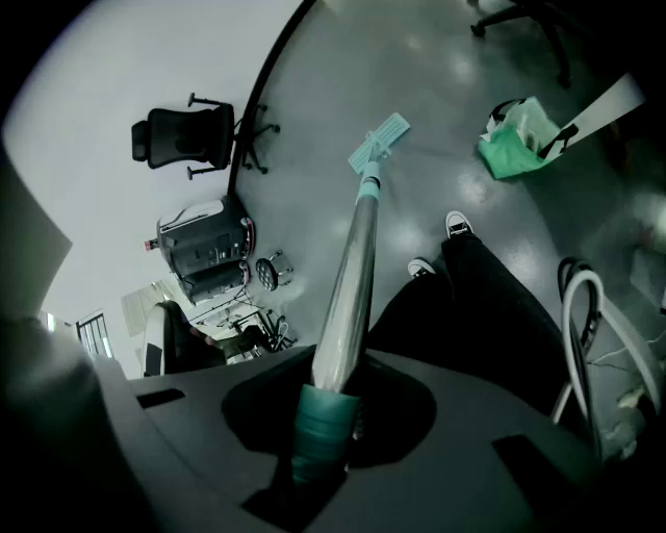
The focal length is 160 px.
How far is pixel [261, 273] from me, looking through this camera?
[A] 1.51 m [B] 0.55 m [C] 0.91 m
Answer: A
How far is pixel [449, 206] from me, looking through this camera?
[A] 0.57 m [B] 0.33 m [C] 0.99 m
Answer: A
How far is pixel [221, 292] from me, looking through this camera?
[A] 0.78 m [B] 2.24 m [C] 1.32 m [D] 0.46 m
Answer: B
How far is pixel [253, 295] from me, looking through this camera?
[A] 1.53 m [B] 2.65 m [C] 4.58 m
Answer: B
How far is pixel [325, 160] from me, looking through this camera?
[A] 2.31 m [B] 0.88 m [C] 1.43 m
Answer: B
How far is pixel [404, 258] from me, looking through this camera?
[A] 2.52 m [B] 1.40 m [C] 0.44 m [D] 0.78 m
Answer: D
